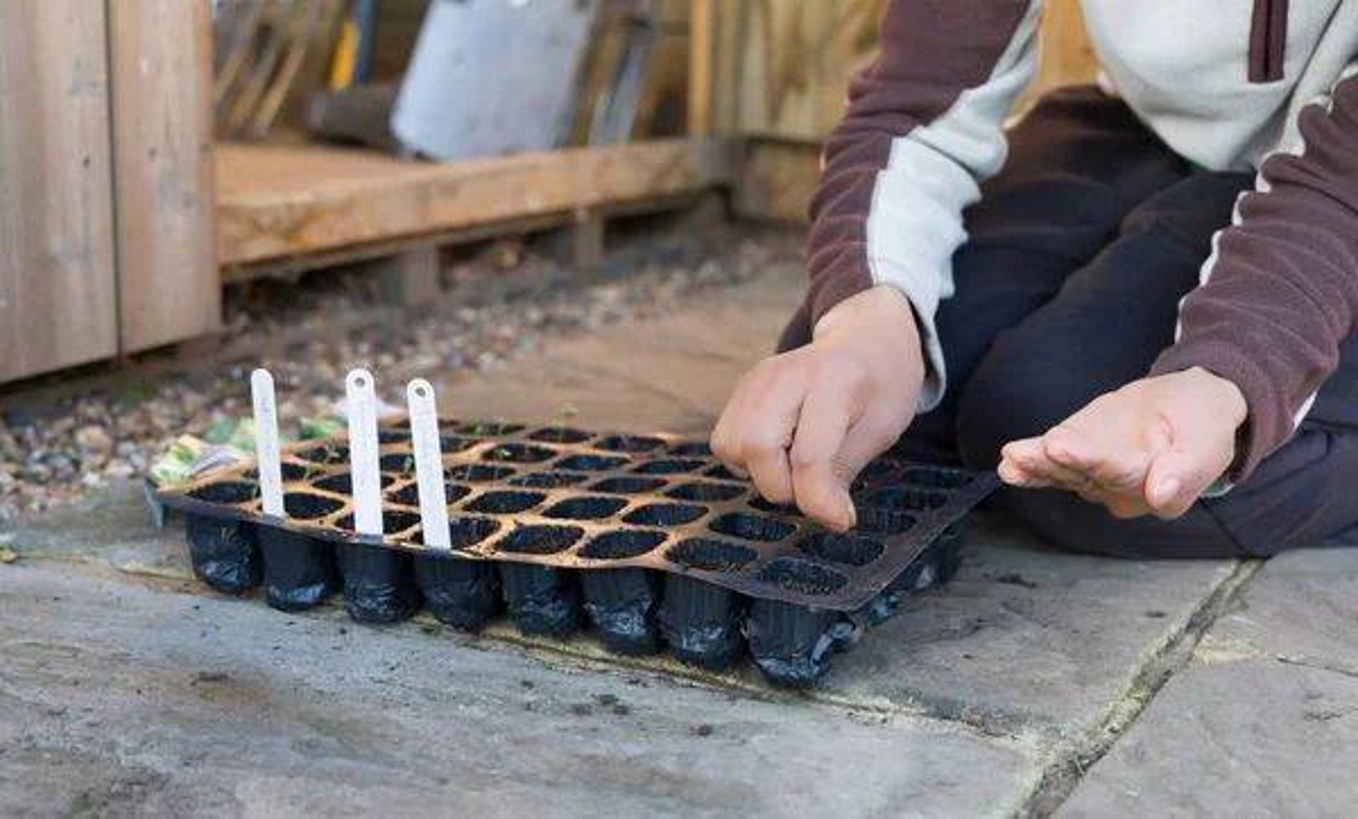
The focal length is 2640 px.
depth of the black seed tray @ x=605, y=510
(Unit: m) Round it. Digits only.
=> 1.47
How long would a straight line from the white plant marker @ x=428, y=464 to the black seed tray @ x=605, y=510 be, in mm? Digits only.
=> 141
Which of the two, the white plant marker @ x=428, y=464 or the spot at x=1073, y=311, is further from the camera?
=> spot at x=1073, y=311
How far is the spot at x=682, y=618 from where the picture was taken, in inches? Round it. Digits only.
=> 53
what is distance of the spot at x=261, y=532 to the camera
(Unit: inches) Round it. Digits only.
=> 57
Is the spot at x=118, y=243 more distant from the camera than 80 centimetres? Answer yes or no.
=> Yes
